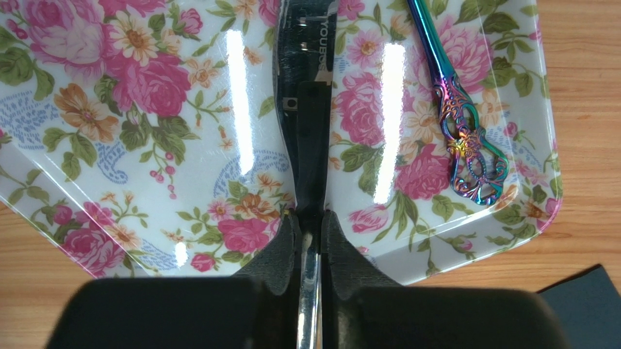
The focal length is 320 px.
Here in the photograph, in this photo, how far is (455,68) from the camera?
0.121 m

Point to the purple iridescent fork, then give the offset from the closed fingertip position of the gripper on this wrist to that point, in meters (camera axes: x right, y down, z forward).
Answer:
(458, 123), offset (0.059, -0.041, -0.022)

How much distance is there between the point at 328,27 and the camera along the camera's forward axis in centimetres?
10.8

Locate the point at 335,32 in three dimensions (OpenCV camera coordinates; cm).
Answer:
(0.7, -5.1, 10.9)

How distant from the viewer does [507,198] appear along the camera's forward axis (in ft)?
0.488

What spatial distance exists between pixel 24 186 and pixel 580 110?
0.242m

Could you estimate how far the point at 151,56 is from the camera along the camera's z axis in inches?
4.64

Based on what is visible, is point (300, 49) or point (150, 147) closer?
point (300, 49)

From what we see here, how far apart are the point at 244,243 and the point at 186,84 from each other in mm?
82

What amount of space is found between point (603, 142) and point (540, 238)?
0.055m

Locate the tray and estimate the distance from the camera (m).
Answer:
(146, 145), 0.136 m

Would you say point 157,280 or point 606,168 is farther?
point 606,168

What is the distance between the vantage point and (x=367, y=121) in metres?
0.131

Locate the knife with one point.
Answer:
(310, 291)

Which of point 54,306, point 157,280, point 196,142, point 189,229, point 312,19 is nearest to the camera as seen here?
point 157,280

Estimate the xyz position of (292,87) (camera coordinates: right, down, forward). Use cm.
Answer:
(-0.8, -3.4, 11.7)

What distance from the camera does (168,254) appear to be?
0.545ft

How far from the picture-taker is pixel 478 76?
0.122 meters

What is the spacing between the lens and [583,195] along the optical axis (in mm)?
151

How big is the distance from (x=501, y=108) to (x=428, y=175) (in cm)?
4.0
